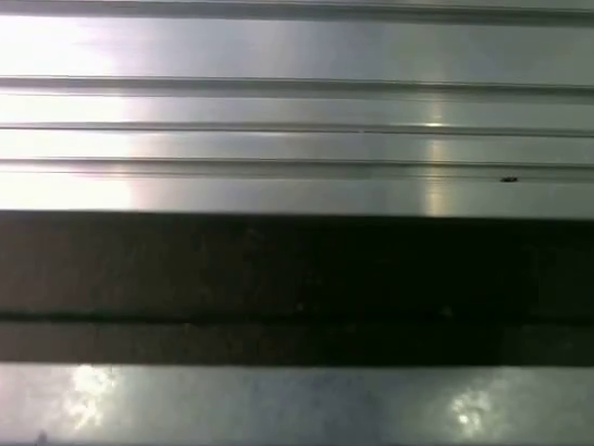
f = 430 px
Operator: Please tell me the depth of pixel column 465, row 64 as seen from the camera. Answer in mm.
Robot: Approximately 216 millimeters.
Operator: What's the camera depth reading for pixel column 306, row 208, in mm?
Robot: Approximately 217 millimeters.
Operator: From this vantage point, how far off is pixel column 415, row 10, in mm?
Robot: Approximately 215 millimeters.
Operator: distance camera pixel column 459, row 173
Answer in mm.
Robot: Approximately 220 millimeters.
